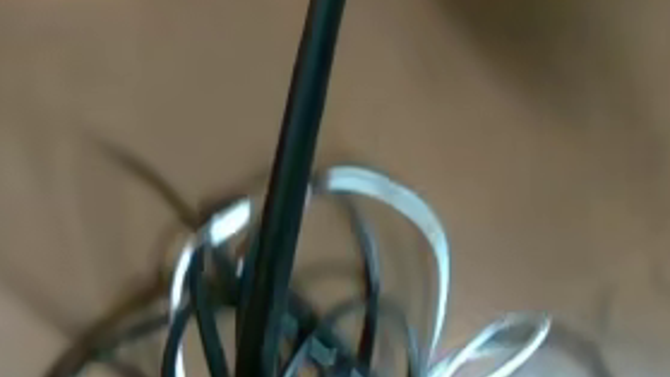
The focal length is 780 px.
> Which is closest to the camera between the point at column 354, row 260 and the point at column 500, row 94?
the point at column 354, row 260
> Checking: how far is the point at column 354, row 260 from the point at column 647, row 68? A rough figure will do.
around 30 cm
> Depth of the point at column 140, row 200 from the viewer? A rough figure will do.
around 26 cm
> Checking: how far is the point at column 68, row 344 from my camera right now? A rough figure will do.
around 24 cm
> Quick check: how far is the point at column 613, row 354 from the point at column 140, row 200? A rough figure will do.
around 33 cm
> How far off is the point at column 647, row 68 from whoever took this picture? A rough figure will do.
around 53 cm
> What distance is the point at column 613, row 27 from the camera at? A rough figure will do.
around 50 cm
